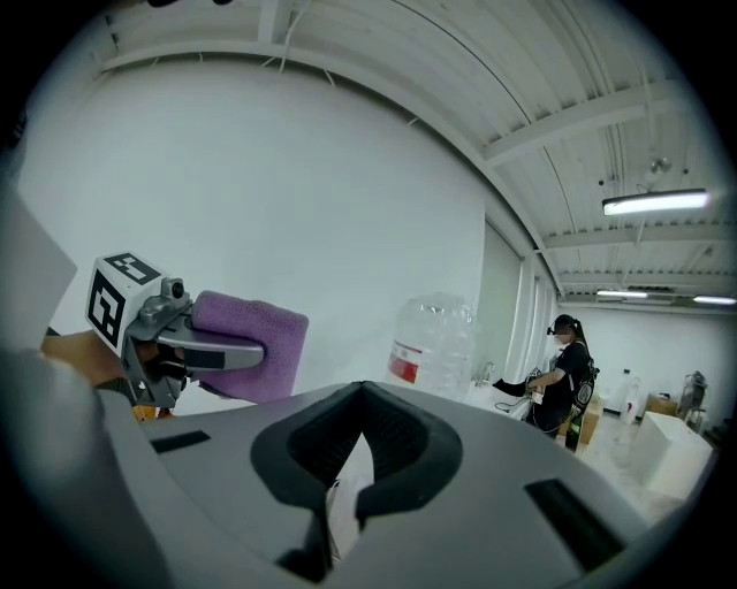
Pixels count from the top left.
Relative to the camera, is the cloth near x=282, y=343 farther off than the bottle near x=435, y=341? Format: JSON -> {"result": false}
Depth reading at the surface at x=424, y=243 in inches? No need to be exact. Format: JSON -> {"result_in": 40}
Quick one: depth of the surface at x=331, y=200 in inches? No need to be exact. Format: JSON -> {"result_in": 30}
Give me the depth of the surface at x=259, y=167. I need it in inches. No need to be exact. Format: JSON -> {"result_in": 24}
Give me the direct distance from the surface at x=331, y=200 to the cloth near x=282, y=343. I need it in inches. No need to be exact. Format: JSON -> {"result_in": 31}
